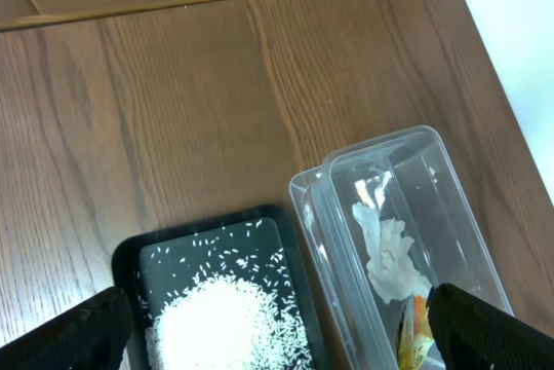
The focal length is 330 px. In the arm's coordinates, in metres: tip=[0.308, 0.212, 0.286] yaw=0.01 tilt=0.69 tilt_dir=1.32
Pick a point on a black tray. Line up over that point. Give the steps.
Black tray: pixel (134, 262)
Going straight down, the gripper lands at: (221, 268)
Gap right in the picture ≈ -0.093 m
Gap up in the picture ≈ 0.006 m
Picture right, in the arm's axes = (cos(yaw), sin(yaw)) = (cos(0.01), sin(0.01)) = (1.000, 0.010)
Picture up, in the arm's axes = (-sin(yaw), cos(yaw)) = (-0.010, 1.000)
Move = gap right × picture right + gap up × picture up = -0.093 × (1.000, 0.010) + 0.006 × (-0.010, 1.000) = (-0.093, 0.005) m
Target = tip + move = (0.308, 0.212) + (-0.093, 0.005) = (0.215, 0.217) m
Length of the move = √((-0.093)² + 0.005²) = 0.093 m
Lined up to begin with (within 0.02 m)? 0.093 ≥ 0.02, so no
